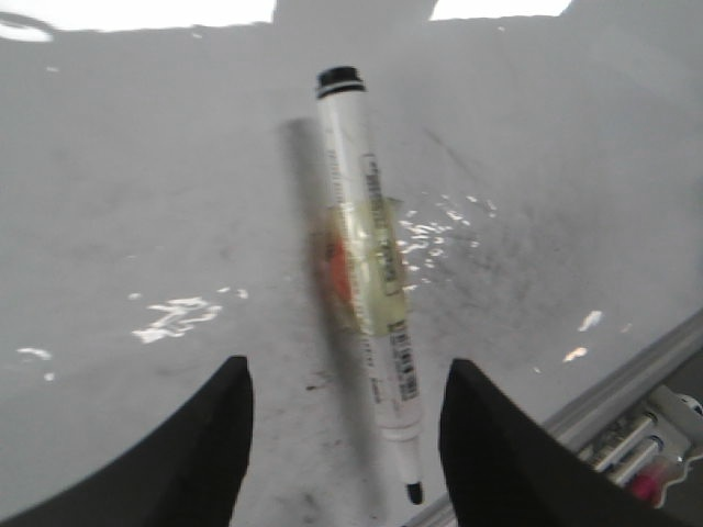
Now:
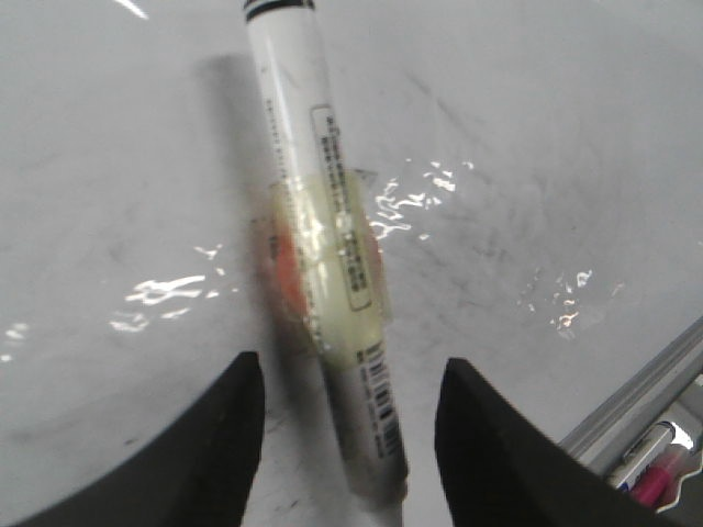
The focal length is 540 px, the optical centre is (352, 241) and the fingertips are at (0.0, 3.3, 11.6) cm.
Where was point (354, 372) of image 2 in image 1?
[386, 338]
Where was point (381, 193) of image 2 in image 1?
[404, 218]
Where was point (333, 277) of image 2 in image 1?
[373, 271]
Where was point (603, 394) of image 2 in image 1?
[582, 387]
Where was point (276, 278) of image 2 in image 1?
[329, 275]
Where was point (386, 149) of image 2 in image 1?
[408, 185]
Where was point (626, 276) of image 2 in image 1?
[602, 290]
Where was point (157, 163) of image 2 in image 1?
[249, 192]
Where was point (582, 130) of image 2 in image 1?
[565, 171]
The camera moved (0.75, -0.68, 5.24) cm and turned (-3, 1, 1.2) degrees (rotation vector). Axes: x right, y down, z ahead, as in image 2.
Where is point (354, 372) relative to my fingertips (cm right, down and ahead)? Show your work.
Match in image 1: (386, 338)
Lens distortion: small
Without the rotation = (386, 338) rotated by (3, -1, -1.2) degrees = (378, 308)
Disparity in y = 308 − 372 = -64 px
Pixels from centre = 308 − 241 = 67 px
Depth = (focal length × move down − pixels from centre × move ahead) ÷ disparity = (540 × (-0.68) − 67 × 5.24) ÷ (-64) = (-367.2 − 351.08) ÷ (-64) = -718.28 ÷ (-64) = 11.2 cm
Right of the camera = (x − centre x) × depth ÷ focal length = (354 − 352) × 11.2 ÷ 540 = 0.0 cm
Down from the camera = (y − centre y) × depth ÷ focal length = (372 − 241) × 11.2 ÷ 540 = 2.7 cm
From the fingertips = (right, down, depth) − fingertips = (0.0, 2.7, 11.2) − (0.0, 3.3, 11.6) = (0.0, -0.6, -0.4) cm
Between the fingers? yes
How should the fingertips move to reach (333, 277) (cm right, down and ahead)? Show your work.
Match in image 1: (373, 271)
Lens distortion: small
Without the rotation = (373, 271) rotated by (3, -1, -1.2) degrees = (364, 242)
Disparity in y = 242 − 277 = -35 px
Pixels from centre = 242 − 241 = 1 px
Depth = (focal length × move down − pixels from centre × move ahead) ÷ disparity = (540 × (-0.68) − 1 × 5.24) ÷ (-35) = (-367.2 − 5.24) ÷ (-35) = -372.44 ÷ (-35) = 10.6 cm
Right of the camera = (x − centre x) × depth ÷ focal length = (333 − 352) × 10.6 ÷ 540 = -0.4 cm
Down from the camera = (y − centre y) × depth ÷ focal length = (277 − 241) × 10.6 ÷ 540 = 0.7 cm
From the fingertips = (right, down, depth) − fingertips = (-0.4, 0.7, 10.6) − (0.0, 3.3, 11.6) = (-0.4, -2.6, -1.0) cm
Between the fingers? no
